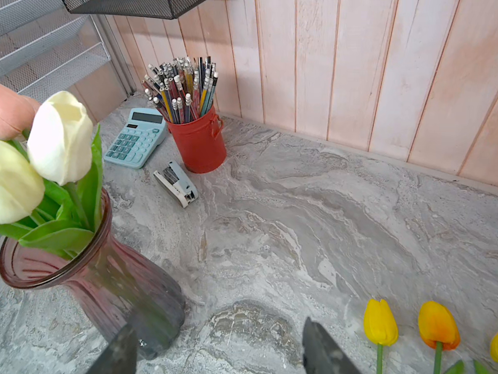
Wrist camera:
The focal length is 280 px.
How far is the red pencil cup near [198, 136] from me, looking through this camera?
0.504 m
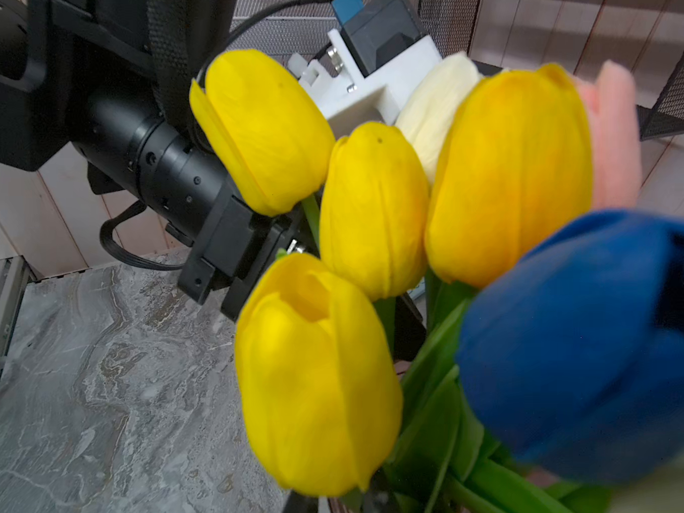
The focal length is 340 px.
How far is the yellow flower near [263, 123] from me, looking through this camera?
0.094 m
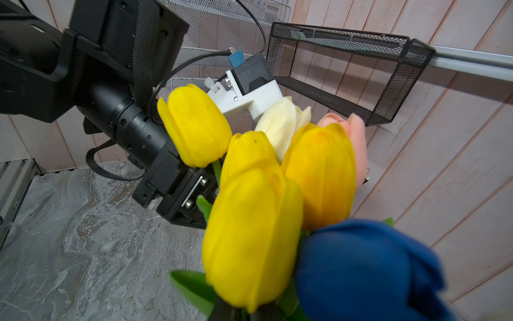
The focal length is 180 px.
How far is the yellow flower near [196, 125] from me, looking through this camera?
0.101 m
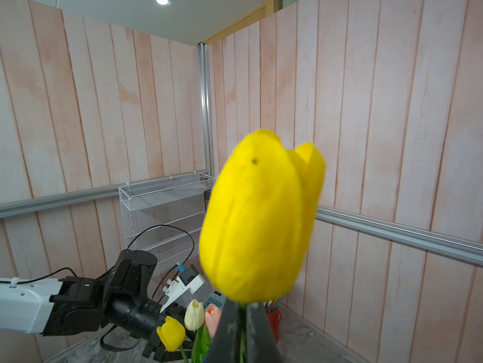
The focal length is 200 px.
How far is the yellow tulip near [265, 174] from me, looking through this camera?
0.059 m
